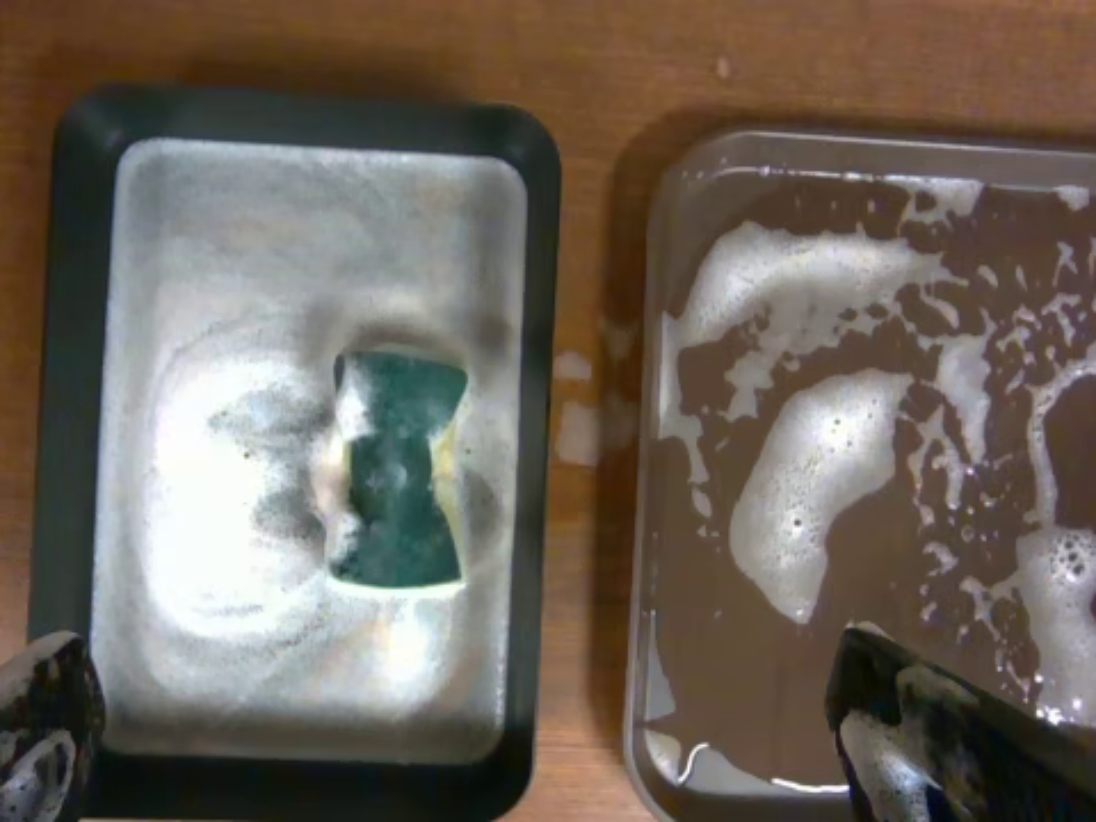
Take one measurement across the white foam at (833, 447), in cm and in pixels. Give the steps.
Physical size ≈ 10.7 cm
Edge pixels: (756, 583), (878, 371)
Apparent size = √((878 − 756)² + (583 − 371)²) = 245 px
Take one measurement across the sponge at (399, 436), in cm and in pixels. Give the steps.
Physical size ≈ 8.8 cm
Edge pixels: (396, 588), (401, 355)
Apparent size = √((401 − 396)² + (588 − 355)²) = 233 px
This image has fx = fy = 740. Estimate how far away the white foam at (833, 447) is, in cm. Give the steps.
Distance from the camera = focal length × physical size / apparent size = 740 × 10.7 / 245 = 32.3 cm
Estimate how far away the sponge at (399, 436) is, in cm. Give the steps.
Distance from the camera = focal length × physical size / apparent size = 740 × 8.8 / 233 = 27.9 cm
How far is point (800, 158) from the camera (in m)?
0.32
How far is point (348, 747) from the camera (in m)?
0.31
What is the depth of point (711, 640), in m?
0.32
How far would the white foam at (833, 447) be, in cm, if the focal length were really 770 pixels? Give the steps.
Distance from the camera = focal length × physical size / apparent size = 770 × 10.7 / 245 = 33.6 cm
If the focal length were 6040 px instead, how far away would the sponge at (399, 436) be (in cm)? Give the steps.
Distance from the camera = focal length × physical size / apparent size = 6040 × 8.8 / 233 = 228.1 cm
